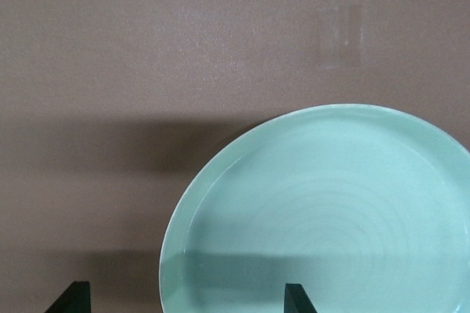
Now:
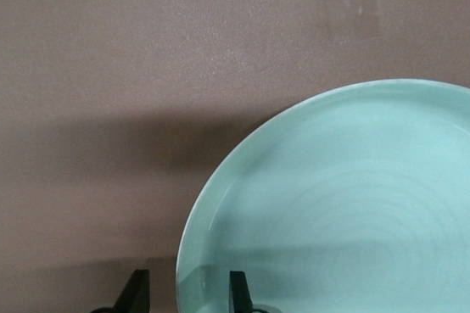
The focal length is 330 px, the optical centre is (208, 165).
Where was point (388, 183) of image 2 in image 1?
[353, 193]
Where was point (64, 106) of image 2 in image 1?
[77, 89]
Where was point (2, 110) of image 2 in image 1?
[20, 85]
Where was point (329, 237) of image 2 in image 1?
[297, 234]
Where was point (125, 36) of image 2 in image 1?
[142, 35]
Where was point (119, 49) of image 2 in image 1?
[134, 46]
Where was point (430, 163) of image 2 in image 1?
[389, 179]
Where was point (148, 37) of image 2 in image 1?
[162, 39]
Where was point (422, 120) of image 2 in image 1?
[386, 142]
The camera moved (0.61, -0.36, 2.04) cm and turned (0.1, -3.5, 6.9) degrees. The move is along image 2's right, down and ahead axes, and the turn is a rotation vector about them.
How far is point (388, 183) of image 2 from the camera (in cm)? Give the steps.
Same point in image 1: (353, 193)
Lens distortion: small
Without the rotation = (353, 193) rotated by (-0.1, 3.5, -6.9) degrees = (380, 175)
Parallax in x = 380 - 388 = -8 px, too small to triangulate
Depth ~ 15.6 cm
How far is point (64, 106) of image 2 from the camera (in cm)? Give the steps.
Same point in image 1: (77, 89)
Lens distortion: small
Without the rotation = (77, 89) rotated by (-0.1, 3.5, -6.9) degrees = (92, 106)
Parallax in x = 92 - 64 = 28 px
Pixels from centre = 92 - 208 = -116 px
Depth = (focal length * move right - pixels from centre * move ahead) / parallax = (330 * 0.61 - (-116) * 2.04) / 28 = (201.3 - (-236.64)) / 28 = 437.94 / 28 = 15.6 cm
